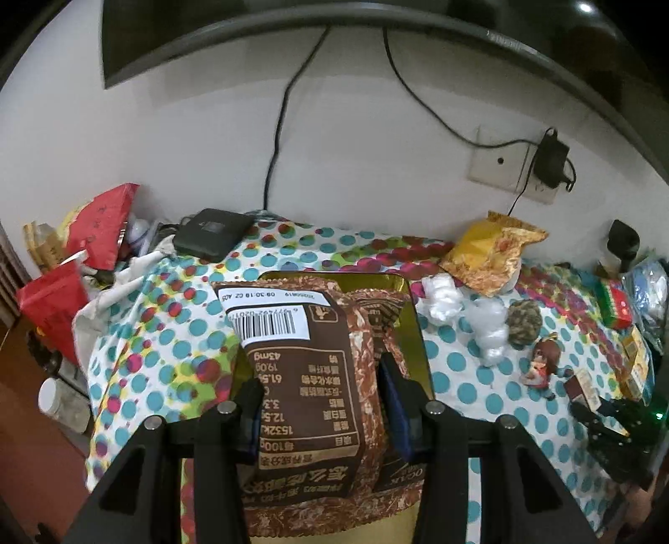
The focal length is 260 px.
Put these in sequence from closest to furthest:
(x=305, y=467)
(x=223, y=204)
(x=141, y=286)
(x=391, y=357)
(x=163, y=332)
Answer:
(x=305, y=467) → (x=391, y=357) → (x=163, y=332) → (x=141, y=286) → (x=223, y=204)

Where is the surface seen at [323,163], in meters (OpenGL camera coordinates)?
(-0.010, 0.181, -0.340)

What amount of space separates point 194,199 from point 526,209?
584mm

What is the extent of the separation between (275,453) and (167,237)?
408 millimetres

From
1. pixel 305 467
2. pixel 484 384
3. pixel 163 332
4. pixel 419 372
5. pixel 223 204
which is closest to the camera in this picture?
pixel 305 467

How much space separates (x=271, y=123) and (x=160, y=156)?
8.97 inches

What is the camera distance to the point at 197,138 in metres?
0.321

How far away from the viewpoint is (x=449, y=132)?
0.270 metres

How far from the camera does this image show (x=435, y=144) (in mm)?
288

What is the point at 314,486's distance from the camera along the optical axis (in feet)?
0.243

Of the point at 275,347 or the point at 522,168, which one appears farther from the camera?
the point at 522,168

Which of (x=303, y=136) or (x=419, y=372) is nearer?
(x=419, y=372)

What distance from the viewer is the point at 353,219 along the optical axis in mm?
398

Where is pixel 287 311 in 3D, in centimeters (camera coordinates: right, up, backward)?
(-1.7, -0.9, -9.9)

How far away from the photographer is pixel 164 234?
0.369 meters

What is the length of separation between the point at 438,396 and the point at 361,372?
18.2 cm

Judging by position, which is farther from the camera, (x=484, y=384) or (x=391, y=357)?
(x=484, y=384)

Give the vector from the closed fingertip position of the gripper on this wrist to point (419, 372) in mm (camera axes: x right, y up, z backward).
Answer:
(72, -33, -59)

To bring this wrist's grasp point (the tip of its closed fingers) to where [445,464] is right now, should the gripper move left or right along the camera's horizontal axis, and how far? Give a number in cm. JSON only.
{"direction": "right", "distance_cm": 3.0}

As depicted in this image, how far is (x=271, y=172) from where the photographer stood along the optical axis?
0.357m

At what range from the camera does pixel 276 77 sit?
0.819ft

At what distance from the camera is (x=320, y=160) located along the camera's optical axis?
1.107 ft

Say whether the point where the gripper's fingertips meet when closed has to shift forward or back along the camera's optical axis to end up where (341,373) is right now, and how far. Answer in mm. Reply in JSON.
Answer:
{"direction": "back", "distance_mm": 42}

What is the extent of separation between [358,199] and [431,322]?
215 mm

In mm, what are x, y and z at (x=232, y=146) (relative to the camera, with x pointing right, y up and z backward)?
(-150, 219, -331)

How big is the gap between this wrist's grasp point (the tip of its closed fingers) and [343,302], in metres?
0.035

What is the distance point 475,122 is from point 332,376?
0.357 metres
